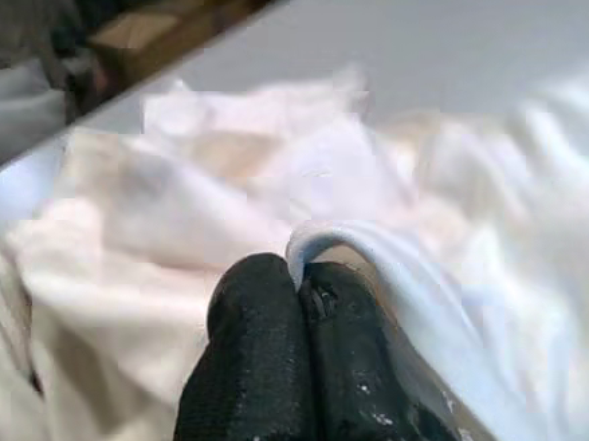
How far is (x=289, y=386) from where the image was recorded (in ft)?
0.204

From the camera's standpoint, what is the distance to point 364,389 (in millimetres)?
62

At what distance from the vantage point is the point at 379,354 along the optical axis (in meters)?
0.067

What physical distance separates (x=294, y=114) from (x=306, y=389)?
384mm

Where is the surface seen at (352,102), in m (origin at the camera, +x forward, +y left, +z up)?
(0.449, -0.045, 0.094)

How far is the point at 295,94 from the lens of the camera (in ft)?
1.542

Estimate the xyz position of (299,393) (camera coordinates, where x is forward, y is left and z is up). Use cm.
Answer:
(6.2, -0.1, -2.0)

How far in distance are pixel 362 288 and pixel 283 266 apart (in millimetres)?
14

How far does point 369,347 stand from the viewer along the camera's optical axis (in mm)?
68

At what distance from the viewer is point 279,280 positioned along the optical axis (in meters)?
0.082

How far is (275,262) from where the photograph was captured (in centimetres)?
8.8

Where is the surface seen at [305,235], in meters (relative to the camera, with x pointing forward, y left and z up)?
(0.092, -0.002, -0.003)

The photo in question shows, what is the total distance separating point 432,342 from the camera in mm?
90

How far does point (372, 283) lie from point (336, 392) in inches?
1.15

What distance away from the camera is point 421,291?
0.092 meters
